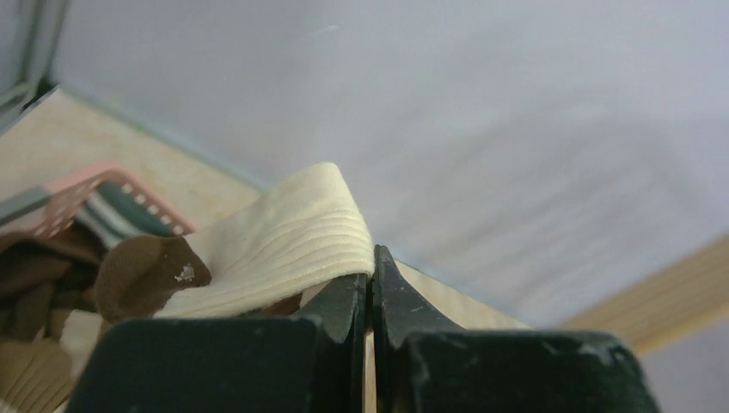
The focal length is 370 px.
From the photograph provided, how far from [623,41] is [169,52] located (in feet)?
1.89

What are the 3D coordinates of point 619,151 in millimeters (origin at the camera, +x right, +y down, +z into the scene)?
(402, -88, 594)

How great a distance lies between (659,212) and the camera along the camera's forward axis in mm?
690

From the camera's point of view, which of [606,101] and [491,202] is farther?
[491,202]

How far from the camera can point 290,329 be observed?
3.4cm

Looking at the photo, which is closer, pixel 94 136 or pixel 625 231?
pixel 94 136

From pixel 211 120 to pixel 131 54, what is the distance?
0.12 m

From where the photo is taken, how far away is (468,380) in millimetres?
31

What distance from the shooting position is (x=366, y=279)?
107 millimetres

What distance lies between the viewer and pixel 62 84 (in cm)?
46.4

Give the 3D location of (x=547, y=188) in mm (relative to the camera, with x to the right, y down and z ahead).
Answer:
(305, -31, 639)

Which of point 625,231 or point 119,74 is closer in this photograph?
point 119,74

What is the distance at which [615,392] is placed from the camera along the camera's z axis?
0.03 m

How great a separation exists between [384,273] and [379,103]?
43.8cm

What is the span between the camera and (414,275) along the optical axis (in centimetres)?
71.4

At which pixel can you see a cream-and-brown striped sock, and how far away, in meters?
(292,232), 0.153 meters

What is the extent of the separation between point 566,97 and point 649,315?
0.35 metres

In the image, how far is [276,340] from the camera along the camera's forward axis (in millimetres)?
33
